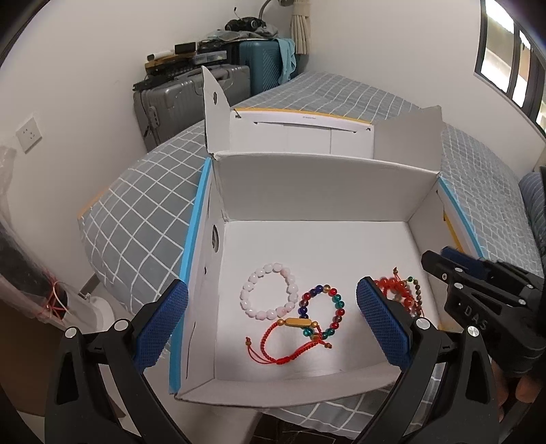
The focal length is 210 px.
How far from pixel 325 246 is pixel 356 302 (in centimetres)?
9.1

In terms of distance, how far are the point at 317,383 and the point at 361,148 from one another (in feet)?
1.535

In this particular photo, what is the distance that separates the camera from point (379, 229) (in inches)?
12.41

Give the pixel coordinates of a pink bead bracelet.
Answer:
(268, 295)

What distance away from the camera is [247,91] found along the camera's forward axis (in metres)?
0.773

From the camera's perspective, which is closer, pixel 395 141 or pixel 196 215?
pixel 196 215

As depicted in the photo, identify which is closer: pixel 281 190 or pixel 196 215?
pixel 196 215

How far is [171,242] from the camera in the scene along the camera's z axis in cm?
28.2

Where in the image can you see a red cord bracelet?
(290, 338)

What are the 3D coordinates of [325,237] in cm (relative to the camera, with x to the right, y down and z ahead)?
(7.9, 1.9, 30.0)

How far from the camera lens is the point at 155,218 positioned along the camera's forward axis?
12.01 inches

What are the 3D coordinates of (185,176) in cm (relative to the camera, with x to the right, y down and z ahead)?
(-16.3, -9.0, 36.7)

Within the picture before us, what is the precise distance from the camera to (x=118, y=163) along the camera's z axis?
25.73 inches

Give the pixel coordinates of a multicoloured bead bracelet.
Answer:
(322, 309)

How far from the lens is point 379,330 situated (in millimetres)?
79

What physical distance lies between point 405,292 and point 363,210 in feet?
0.459

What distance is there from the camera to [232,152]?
218 mm

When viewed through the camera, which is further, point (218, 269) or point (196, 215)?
point (218, 269)

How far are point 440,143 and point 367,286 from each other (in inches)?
11.69

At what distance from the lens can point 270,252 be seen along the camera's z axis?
281 mm

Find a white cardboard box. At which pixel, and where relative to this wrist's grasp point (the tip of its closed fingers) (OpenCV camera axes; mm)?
[324,191], offset (70, -78, 138)
